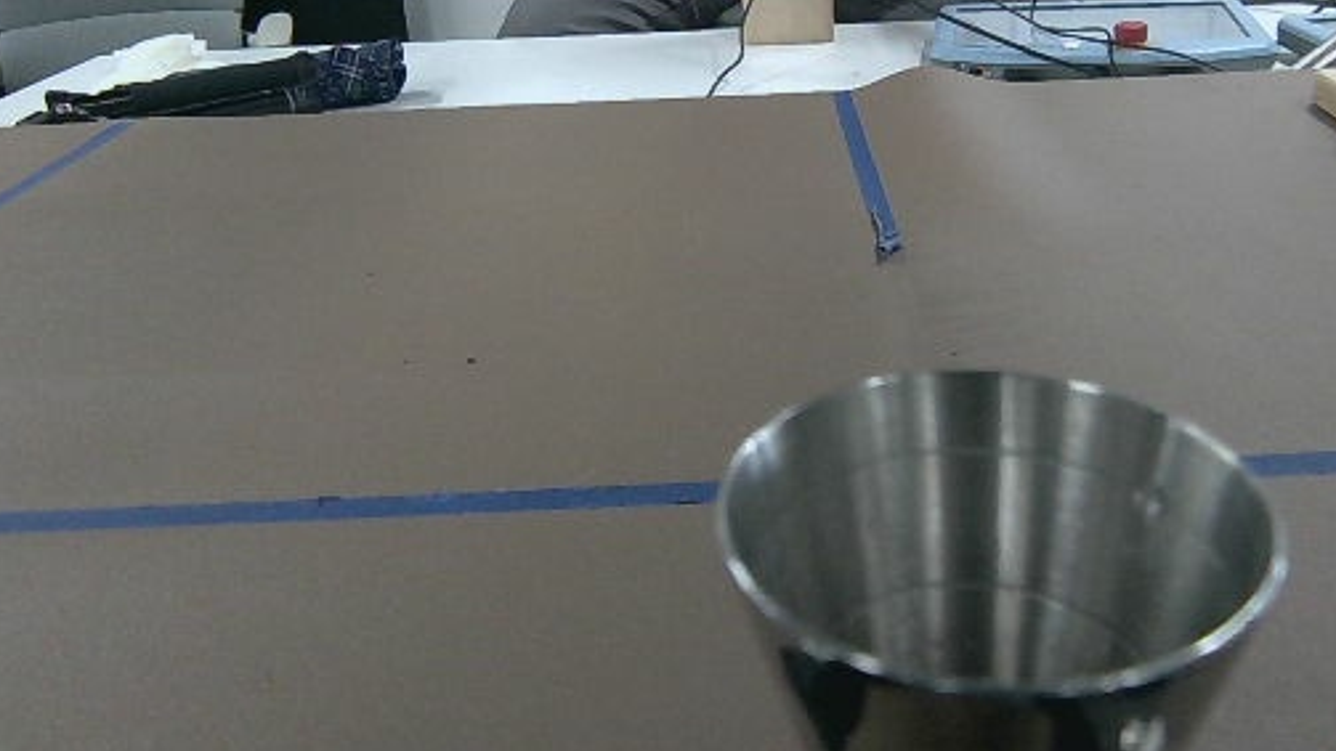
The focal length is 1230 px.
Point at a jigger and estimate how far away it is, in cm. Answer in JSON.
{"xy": [1005, 574], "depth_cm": 13.1}
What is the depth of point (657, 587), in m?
0.287
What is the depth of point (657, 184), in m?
0.561
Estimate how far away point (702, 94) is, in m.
1.121
